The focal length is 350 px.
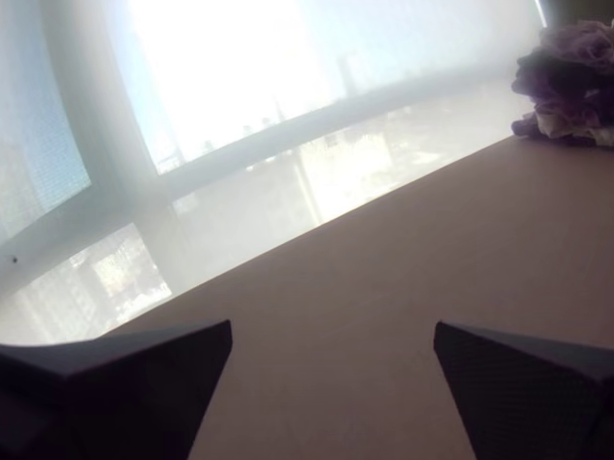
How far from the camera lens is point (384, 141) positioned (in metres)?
0.75

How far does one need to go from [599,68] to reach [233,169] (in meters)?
0.73

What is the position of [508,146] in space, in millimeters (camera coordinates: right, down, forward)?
(417, -180, 621)

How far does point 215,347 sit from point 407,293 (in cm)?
25.5

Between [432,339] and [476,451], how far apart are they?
185mm

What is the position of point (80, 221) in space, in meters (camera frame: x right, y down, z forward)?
(-0.454, -0.021, 0.589)

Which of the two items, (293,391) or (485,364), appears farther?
(293,391)

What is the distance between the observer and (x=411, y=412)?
196 mm

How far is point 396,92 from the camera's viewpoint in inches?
28.82

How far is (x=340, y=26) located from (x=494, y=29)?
0.51 metres

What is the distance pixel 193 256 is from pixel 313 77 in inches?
17.27

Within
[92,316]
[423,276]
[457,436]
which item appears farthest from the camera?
[92,316]

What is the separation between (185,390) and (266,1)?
0.73 metres

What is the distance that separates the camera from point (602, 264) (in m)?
0.23

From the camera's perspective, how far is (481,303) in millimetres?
263

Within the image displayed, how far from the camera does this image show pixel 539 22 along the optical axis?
837 millimetres

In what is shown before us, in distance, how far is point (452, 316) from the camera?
0.26m

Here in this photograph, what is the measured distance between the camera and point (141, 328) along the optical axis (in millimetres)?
443

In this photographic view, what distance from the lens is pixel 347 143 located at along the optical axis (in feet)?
2.37

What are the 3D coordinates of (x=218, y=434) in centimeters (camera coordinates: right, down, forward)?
(-7.2, 15.8, 23.1)

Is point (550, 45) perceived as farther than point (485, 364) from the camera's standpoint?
Yes

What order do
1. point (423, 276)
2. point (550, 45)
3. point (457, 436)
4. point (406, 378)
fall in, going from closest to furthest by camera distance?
1. point (457, 436)
2. point (406, 378)
3. point (423, 276)
4. point (550, 45)
